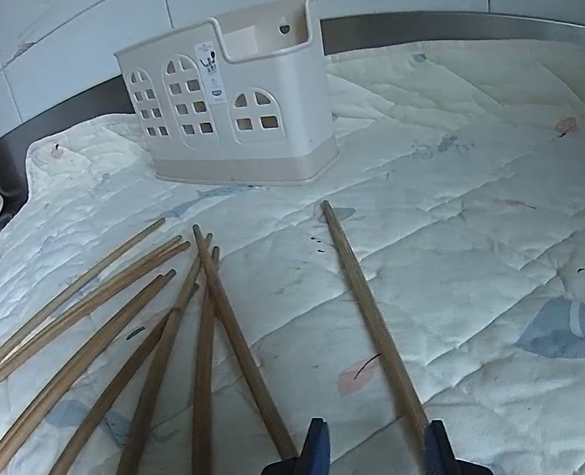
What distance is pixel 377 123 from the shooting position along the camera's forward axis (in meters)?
0.384

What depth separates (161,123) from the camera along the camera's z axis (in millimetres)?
355

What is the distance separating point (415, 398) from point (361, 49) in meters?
0.323

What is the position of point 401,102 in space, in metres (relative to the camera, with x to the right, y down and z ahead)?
(0.098, -0.133, 0.369)

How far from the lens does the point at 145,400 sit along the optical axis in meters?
0.175

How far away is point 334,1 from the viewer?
1.183 ft

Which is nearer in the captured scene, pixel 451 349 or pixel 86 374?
pixel 451 349

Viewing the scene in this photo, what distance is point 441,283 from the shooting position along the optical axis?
192mm

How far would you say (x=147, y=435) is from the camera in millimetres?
160

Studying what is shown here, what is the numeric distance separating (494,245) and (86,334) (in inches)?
9.90

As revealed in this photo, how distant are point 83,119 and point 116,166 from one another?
95 mm

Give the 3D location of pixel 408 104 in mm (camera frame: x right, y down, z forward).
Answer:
(103, -132, 367)

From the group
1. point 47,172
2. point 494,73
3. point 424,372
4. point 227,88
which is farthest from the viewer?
point 47,172

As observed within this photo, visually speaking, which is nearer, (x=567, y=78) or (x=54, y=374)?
(x=54, y=374)

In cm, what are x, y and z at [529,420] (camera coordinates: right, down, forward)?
(8.7, 6.5, 12.0)

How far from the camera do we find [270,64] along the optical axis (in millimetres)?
267

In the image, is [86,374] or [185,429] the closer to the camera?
[185,429]

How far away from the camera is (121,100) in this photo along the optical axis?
46.0 cm

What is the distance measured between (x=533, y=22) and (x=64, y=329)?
1.484 ft

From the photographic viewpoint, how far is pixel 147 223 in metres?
0.327

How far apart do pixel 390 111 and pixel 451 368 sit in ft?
0.953

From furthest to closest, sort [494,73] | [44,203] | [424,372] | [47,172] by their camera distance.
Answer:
[47,172] → [44,203] → [494,73] → [424,372]
